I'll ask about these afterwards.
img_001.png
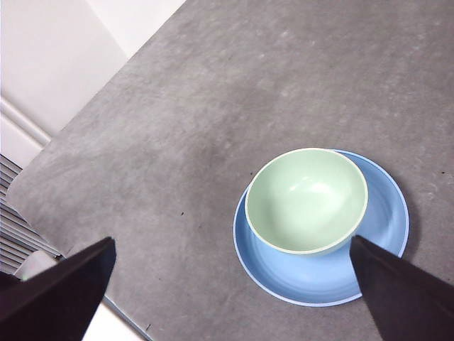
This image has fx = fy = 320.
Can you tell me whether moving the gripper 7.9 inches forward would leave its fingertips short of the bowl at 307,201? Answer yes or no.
Yes
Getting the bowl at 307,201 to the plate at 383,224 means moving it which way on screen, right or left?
Right
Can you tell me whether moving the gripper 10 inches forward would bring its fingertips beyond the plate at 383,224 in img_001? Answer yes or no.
Yes
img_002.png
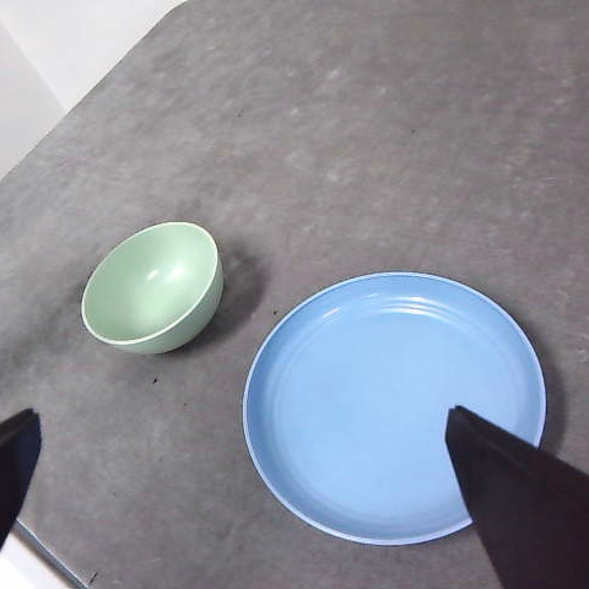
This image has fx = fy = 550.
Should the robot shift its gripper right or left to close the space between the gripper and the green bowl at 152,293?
Left
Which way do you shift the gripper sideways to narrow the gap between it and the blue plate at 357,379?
Right
